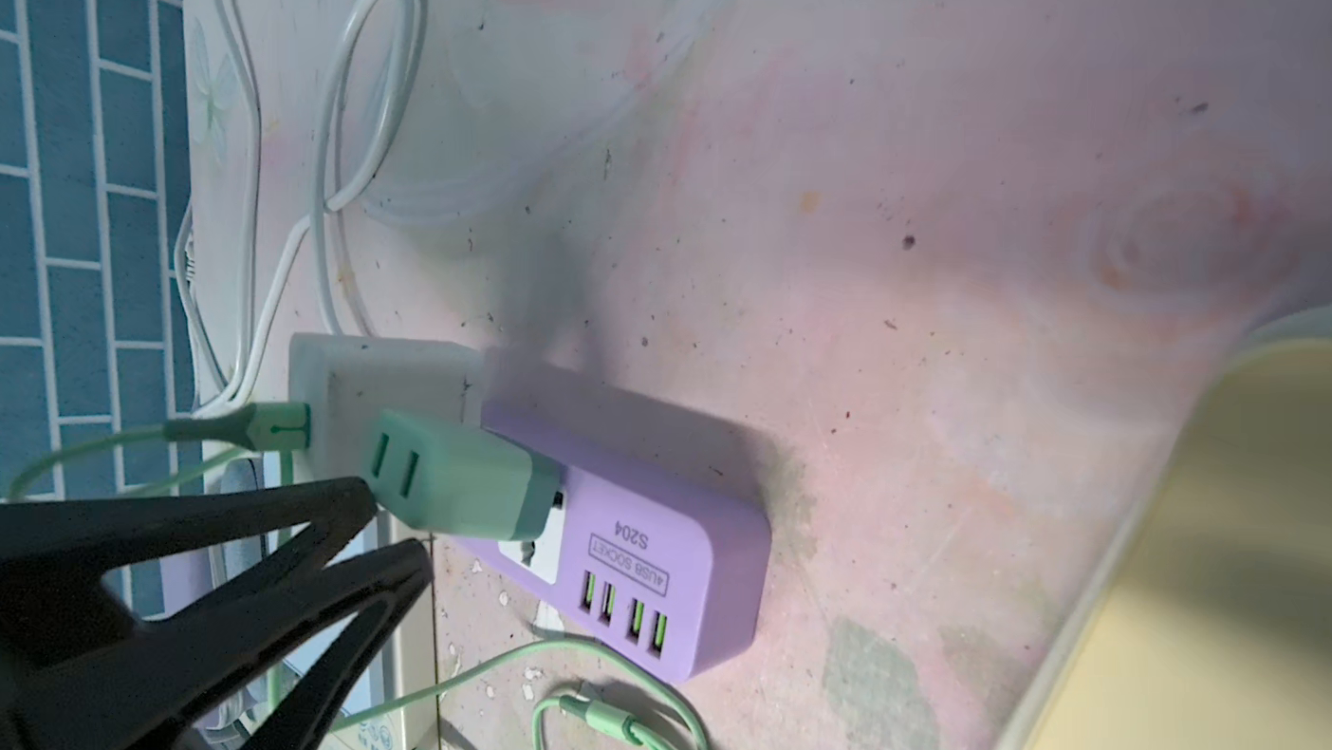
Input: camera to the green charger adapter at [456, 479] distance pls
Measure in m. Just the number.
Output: 0.190
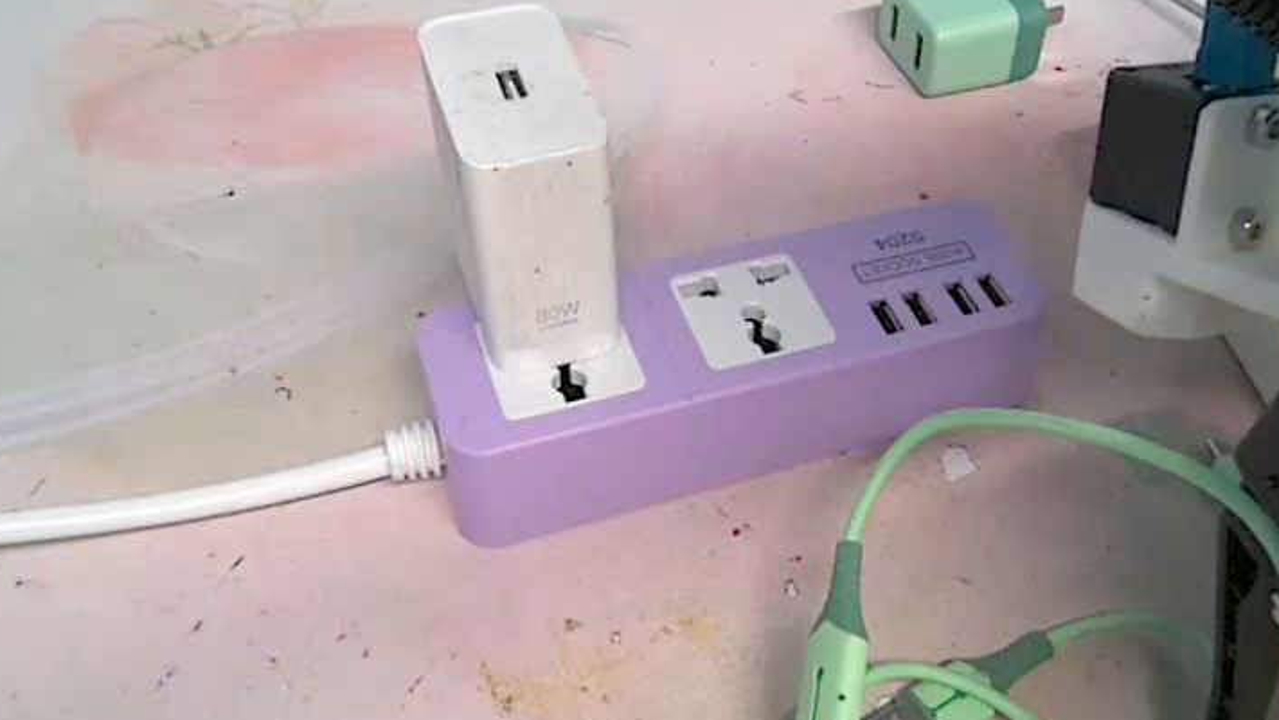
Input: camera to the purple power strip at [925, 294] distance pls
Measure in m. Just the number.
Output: 0.309
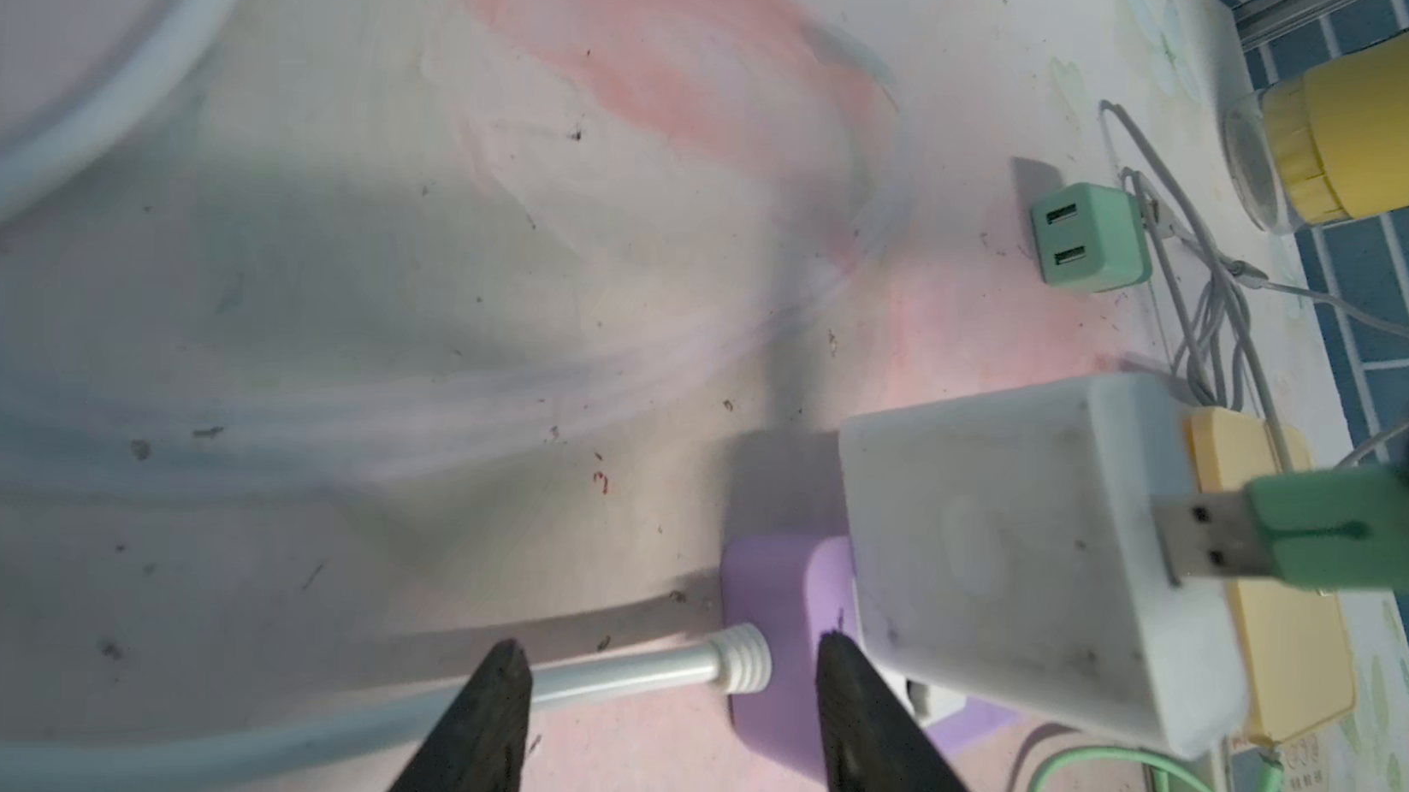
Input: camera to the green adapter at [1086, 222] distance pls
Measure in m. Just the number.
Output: 0.248
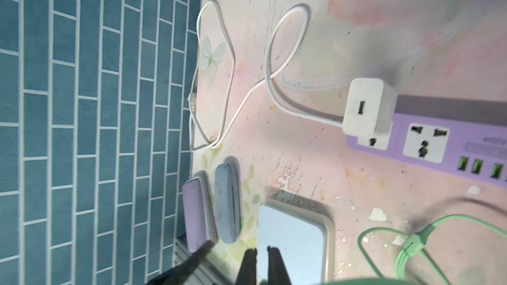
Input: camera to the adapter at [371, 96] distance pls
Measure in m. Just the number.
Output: 0.208
